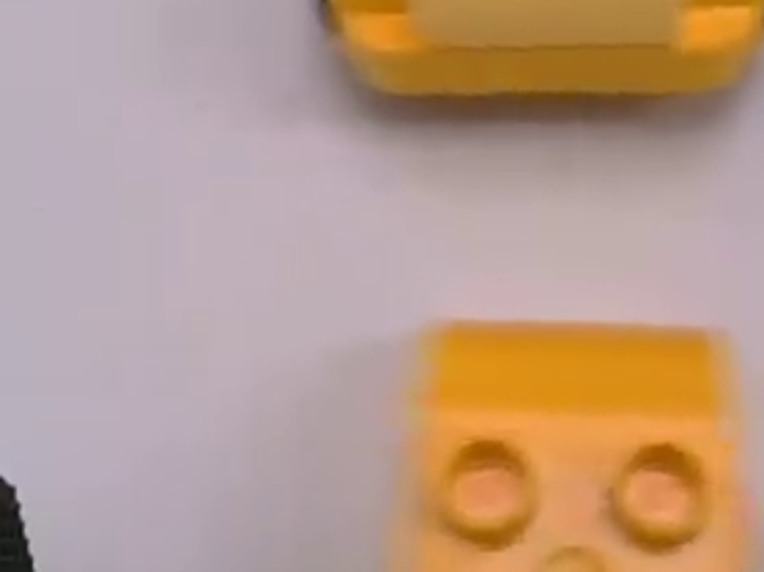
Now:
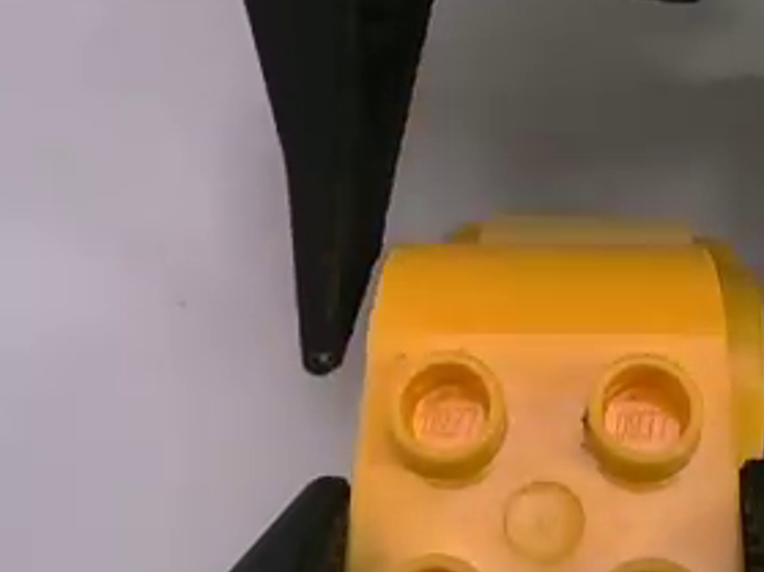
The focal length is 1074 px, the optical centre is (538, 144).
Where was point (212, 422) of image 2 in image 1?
out of view
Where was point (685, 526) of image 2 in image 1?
moved
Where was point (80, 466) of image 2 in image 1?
out of view
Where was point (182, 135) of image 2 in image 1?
out of view
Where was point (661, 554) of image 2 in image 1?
moved
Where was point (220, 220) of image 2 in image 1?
out of view
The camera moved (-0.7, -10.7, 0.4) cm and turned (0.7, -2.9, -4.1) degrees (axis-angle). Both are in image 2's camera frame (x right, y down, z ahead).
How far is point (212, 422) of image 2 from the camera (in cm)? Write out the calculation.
Same point in image 1: out of view, so can't triangulate
Estimated depth ≈ 18.4 cm
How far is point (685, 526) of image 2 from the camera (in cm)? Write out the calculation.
Same point in image 1: it moved, so can't triangulate
Estimated depth ≈ 8.8 cm
